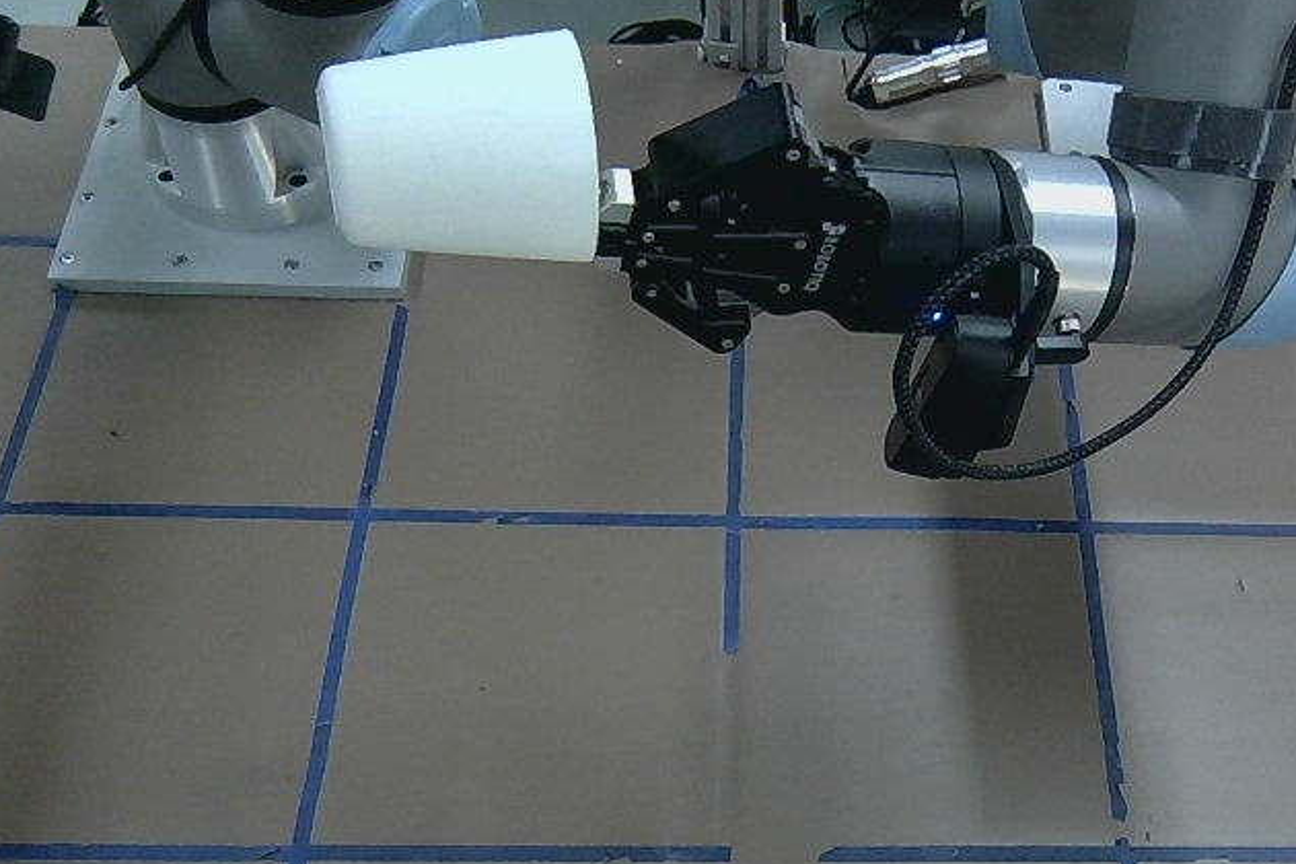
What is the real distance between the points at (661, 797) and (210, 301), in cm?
51.8
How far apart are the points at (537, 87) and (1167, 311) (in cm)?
26.7
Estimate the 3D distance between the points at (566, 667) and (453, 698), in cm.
7.2
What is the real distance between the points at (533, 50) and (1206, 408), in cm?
67.3
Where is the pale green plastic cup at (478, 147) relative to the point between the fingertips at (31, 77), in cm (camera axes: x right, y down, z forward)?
15.1, 2.7, -1.0
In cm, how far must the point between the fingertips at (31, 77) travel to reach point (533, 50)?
16.8
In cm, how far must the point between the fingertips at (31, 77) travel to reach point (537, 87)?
17.0
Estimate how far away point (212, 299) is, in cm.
104.1
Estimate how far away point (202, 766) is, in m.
0.864
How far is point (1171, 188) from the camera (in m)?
0.578
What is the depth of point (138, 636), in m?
0.905
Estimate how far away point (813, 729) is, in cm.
89.5
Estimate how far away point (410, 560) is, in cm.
94.3
